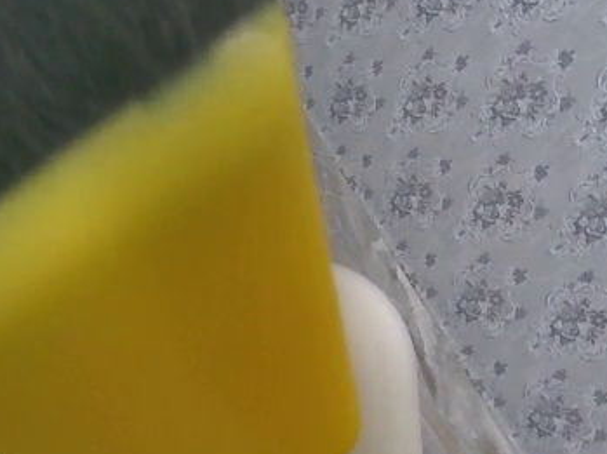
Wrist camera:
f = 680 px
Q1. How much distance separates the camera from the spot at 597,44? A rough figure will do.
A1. 52 cm.

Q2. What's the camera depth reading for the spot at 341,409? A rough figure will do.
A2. 6 cm.

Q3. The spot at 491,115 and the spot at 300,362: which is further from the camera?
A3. The spot at 491,115.

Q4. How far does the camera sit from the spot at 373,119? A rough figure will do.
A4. 66 cm.

